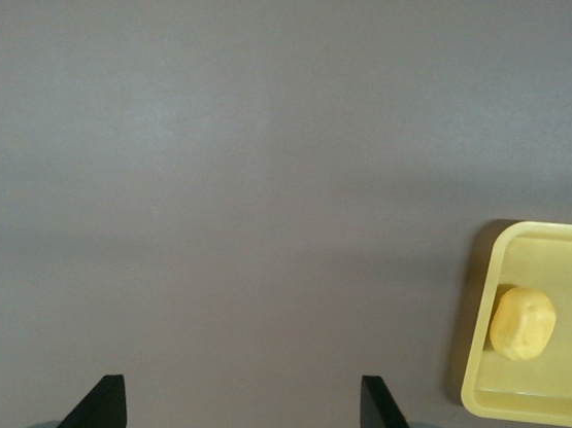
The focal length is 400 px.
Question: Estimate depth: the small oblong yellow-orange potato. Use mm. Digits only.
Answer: 458

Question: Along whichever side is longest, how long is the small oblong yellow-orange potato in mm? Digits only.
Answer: 88

